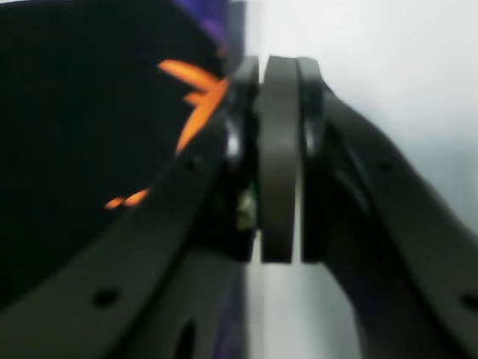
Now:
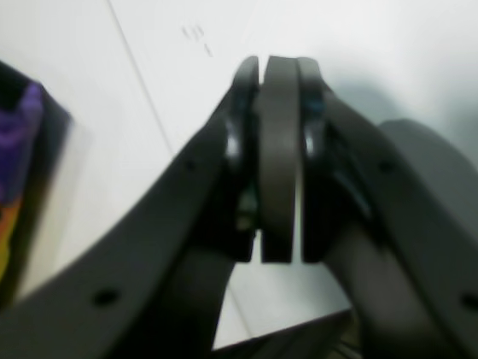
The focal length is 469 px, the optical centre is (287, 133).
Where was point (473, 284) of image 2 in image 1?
on the gripper
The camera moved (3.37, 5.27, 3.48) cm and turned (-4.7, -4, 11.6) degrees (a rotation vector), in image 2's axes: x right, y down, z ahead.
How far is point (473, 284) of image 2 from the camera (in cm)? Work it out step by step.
Same point in image 1: it moves with the camera, so can't triangulate
Depth by eye ≈ 6.1 cm
